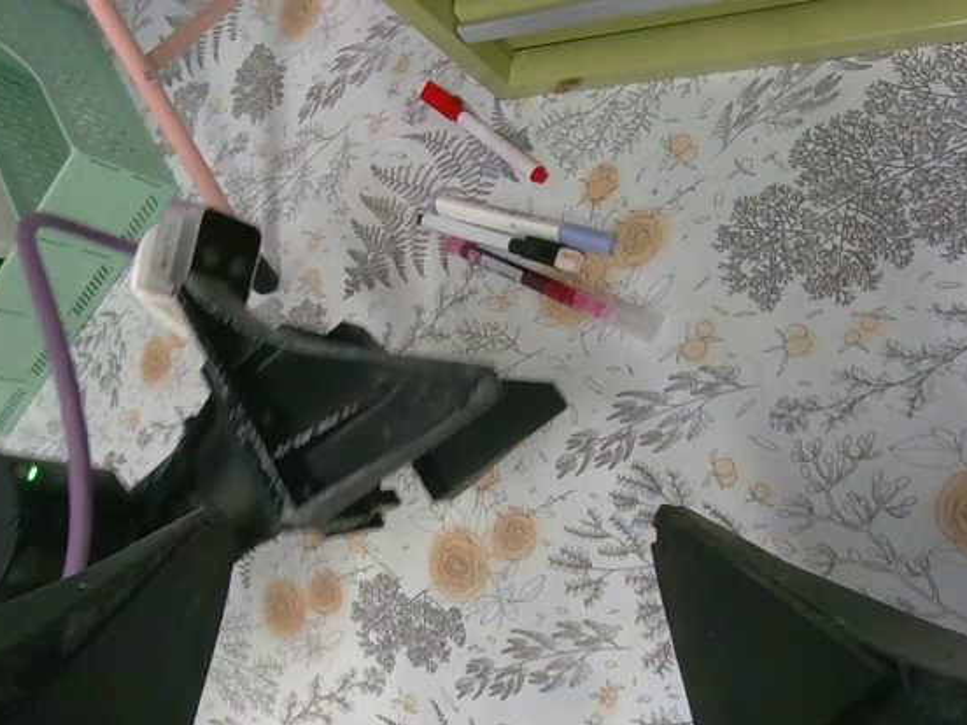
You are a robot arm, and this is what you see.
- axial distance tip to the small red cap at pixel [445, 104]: 14.3 inches
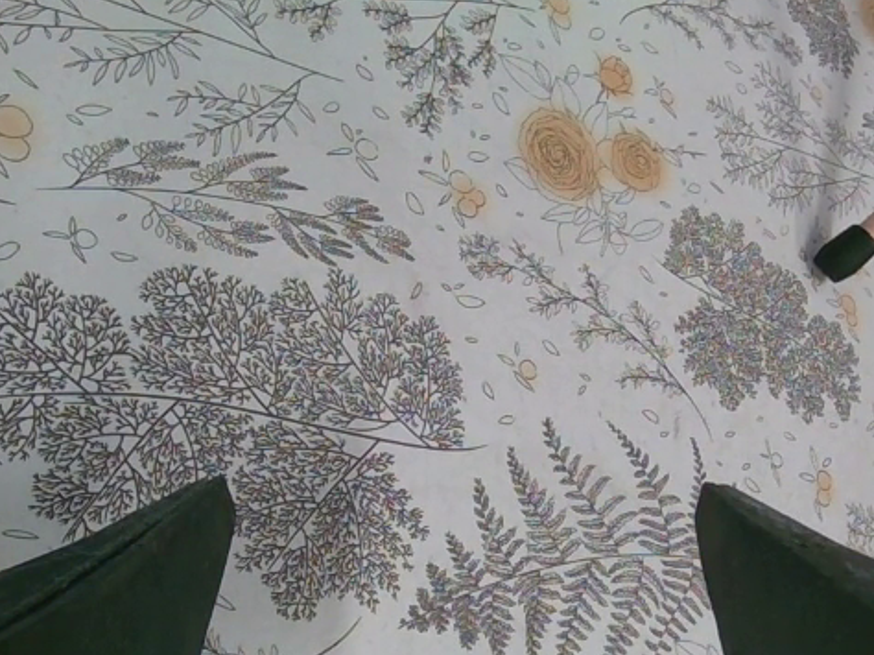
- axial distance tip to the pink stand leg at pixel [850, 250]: 8.3 inches
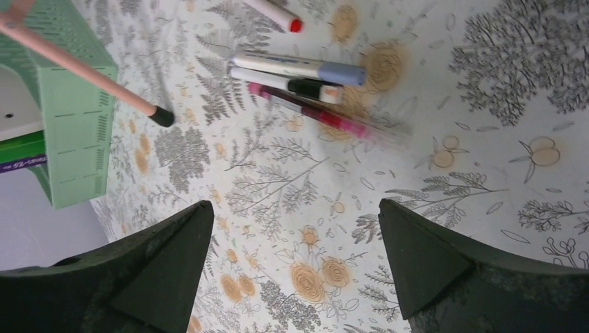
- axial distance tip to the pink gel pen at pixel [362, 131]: 2.7 inches
